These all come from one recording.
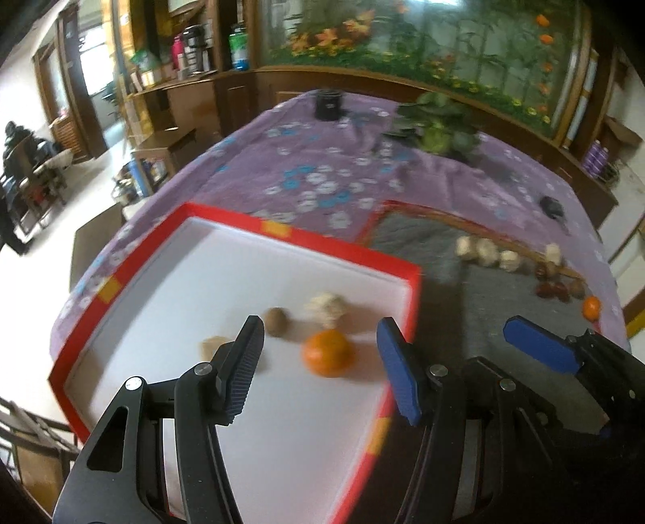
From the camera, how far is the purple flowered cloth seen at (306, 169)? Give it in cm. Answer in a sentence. That's 33.8 cm.
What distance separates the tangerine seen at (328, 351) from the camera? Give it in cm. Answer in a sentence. It's roughly 14.7 cm from the lens.
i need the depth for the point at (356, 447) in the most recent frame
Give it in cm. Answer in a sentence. Its depth is about 13.2 cm.
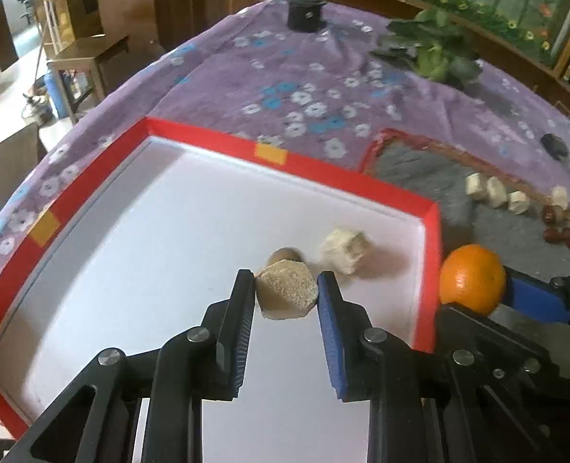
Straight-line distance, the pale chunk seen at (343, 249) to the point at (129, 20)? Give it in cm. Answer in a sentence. I get 162.2 cm.
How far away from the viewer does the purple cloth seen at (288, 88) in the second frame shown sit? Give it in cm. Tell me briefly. Depth: 32.0 cm.
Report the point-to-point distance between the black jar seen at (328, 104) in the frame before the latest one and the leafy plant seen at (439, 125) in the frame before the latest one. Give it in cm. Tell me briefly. 22.6 cm
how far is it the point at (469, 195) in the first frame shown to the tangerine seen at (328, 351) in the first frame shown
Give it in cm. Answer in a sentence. I'd say 32.7 cm.
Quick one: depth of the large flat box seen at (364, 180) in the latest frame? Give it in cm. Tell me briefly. Looks like 21.0 cm.
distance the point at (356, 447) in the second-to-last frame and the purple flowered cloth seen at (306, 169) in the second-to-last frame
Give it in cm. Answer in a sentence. I get 33.3 cm.
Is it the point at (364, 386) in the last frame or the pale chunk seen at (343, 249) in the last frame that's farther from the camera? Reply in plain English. The pale chunk seen at (343, 249) in the last frame, I'd say.
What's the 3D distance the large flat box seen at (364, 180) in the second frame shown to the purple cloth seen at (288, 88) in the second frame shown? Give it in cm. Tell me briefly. 18.0 cm
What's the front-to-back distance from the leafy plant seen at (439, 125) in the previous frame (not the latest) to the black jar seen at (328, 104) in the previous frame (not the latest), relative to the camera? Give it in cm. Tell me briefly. Close to 9.0 cm.
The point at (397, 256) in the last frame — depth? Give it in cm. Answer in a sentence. That's 20.4 cm.
